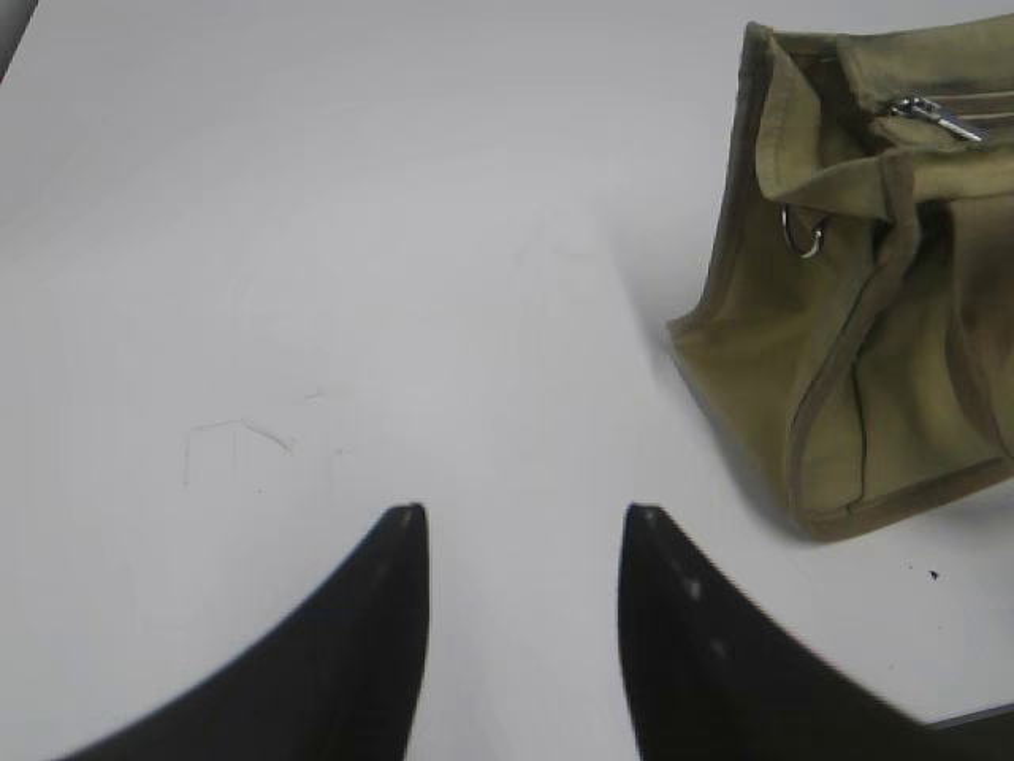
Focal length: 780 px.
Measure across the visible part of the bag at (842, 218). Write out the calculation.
Actual size: about 23.9 cm
Edges: (842, 35), (842, 536)
Apparent size = 536 - 35 = 501 px
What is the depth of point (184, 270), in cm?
55.7
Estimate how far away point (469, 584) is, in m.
0.39
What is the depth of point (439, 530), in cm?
41.3
